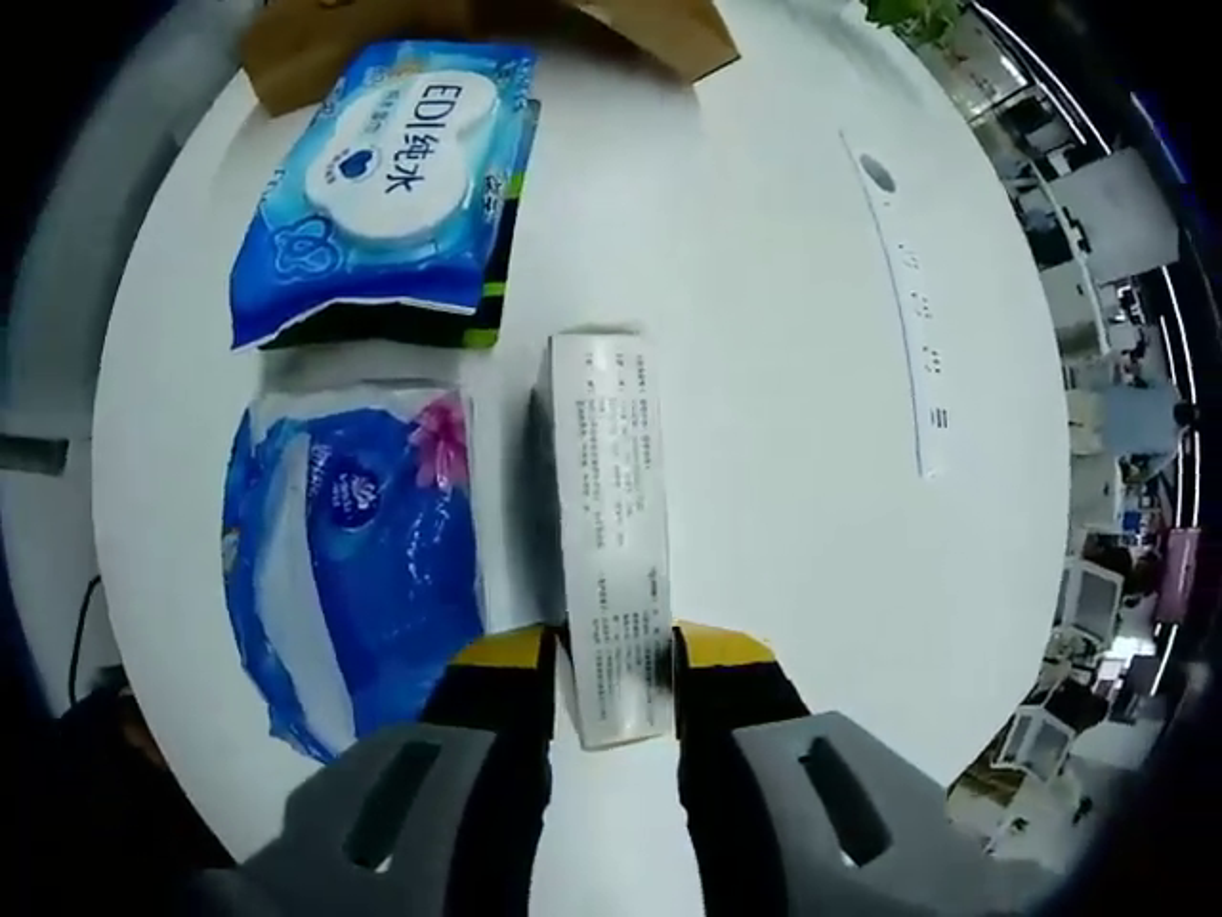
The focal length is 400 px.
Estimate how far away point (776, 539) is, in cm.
17.8
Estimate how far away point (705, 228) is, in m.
0.18
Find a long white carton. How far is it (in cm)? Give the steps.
Pixel: (610, 526)
Opposite edges: (561, 542), (666, 533)
Size in the image = sqrt((666 - 561)^2 + (542 - 533)^2) = 105 px
True size ≈ 2.7 cm
Distance from the camera = focal length * true size / size in the image = 400 * 2.7 / 105 = 10.3 cm
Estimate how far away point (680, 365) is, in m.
0.17
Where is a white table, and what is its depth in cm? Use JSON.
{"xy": [821, 440], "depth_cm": 18.7}
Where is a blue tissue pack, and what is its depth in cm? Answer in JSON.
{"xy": [354, 554], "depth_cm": 8.8}
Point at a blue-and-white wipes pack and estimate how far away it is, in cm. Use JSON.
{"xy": [392, 182], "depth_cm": 10.8}
